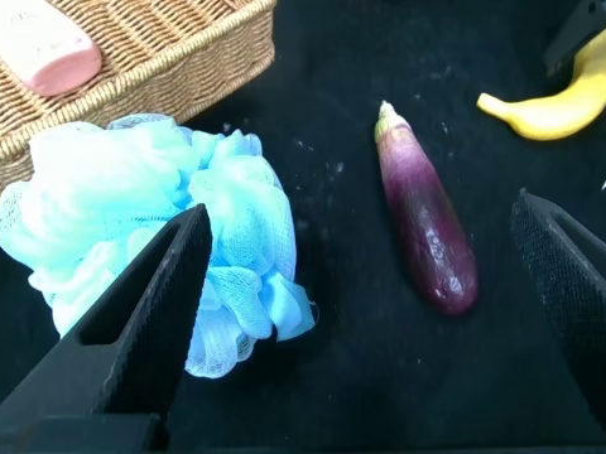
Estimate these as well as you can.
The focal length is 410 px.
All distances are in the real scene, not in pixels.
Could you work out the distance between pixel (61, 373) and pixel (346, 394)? 206 millimetres
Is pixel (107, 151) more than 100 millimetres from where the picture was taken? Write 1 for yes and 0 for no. 1
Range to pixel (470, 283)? 248 millimetres
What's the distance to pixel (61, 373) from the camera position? 69 millimetres
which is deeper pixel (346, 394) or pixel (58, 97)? Pixel (58, 97)
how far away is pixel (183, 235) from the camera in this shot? 105 millimetres
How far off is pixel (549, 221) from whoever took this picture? 98 millimetres
